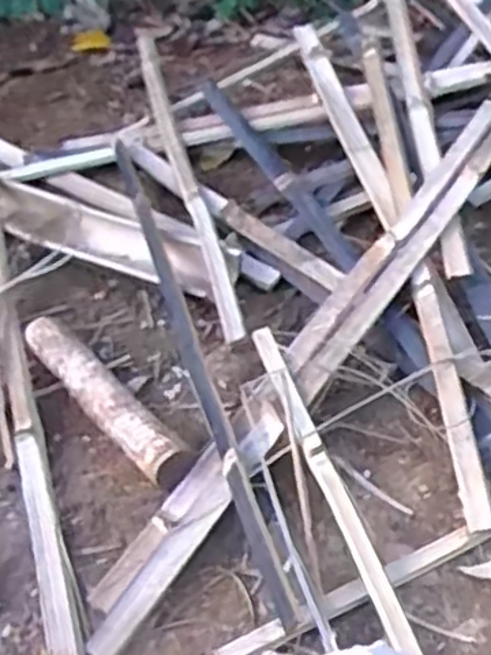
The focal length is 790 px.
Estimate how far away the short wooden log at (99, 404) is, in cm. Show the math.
Edge pixels: (27, 324), (182, 478)
Actual size ≈ 27.7 cm
Apparent size = √((182 − 27)² + (478 − 324)²) = 218 px
Distance = focal length × actual size ÷ apparent size = 790 × 27.7 ÷ 218 = 100.4 cm
